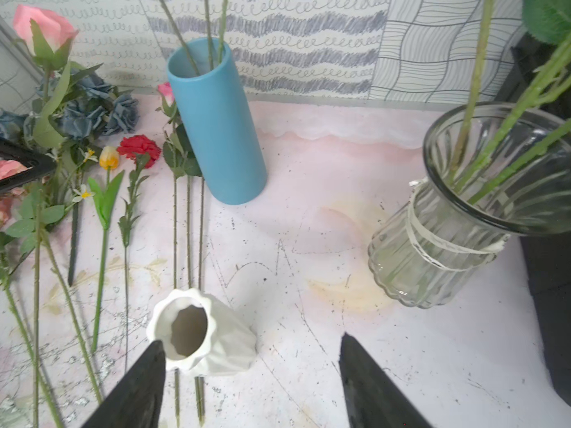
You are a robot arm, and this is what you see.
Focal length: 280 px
What's the biggest dimension of the blue vase near 217,126 (mm)? No need to be exact. -> 214 mm
How wide does the blue vase near 217,126 measure (mm)? No need to be exact. -> 78 mm
Farther one, the blue vase near 217,126 or the bench near 327,233? -> the bench
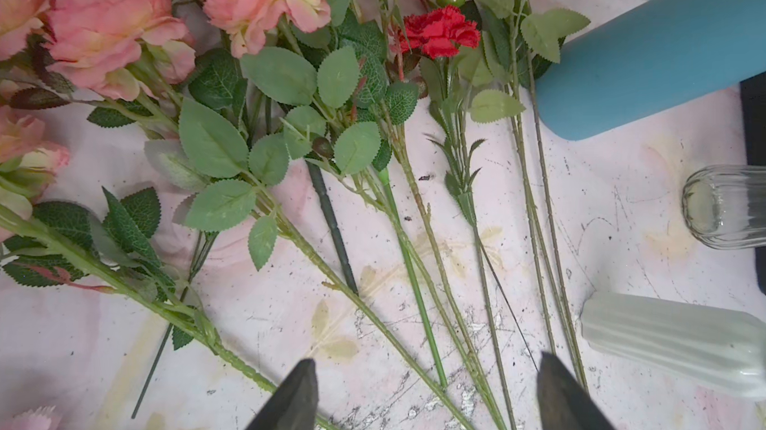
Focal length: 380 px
What's the biggest dimension of the red carnation near 440,31 (mm)? No need to be exact. -> 64 mm
